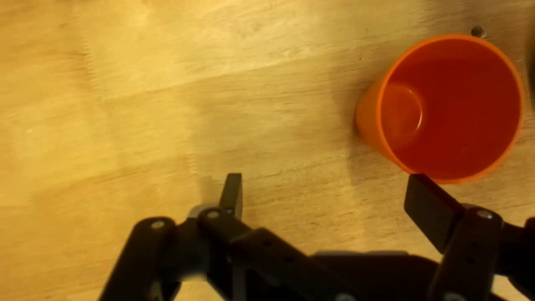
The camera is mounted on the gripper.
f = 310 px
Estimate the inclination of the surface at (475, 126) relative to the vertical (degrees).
6

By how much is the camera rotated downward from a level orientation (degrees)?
86

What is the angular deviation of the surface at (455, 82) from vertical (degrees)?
3

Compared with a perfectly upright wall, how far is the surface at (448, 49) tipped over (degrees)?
5

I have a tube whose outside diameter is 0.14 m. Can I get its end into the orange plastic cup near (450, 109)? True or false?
False

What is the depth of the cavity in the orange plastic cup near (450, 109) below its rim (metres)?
0.08

